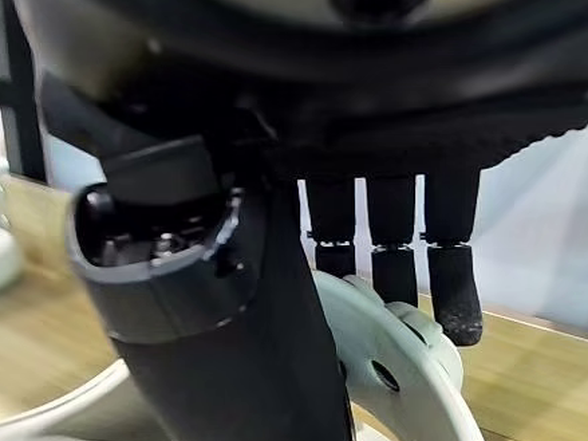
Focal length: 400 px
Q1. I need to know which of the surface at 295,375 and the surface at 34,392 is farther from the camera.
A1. surface at 34,392

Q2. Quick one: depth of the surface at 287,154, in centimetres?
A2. 6.5

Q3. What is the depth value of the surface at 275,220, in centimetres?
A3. 6.2

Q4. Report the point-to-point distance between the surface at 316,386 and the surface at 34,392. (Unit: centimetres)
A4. 30.4

